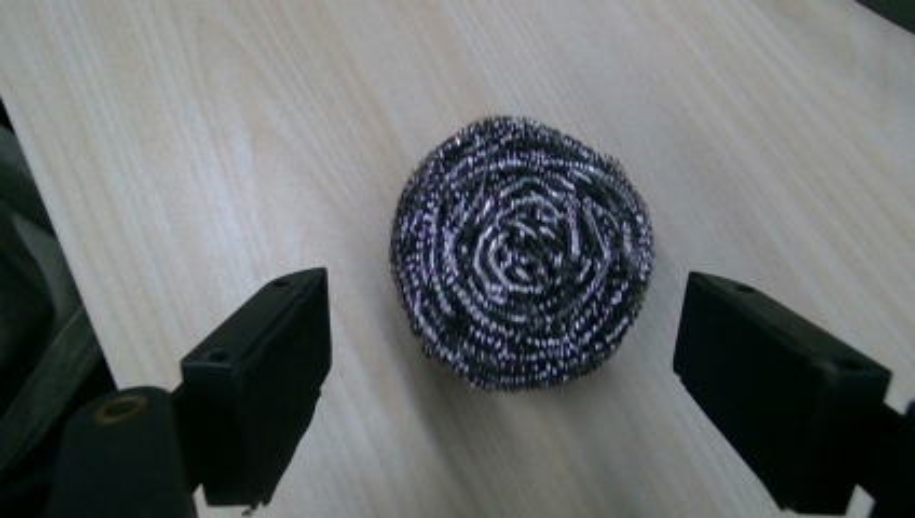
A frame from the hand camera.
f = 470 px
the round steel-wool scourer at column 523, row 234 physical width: 5.6 centimetres
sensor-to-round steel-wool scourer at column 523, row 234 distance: 9.7 centimetres
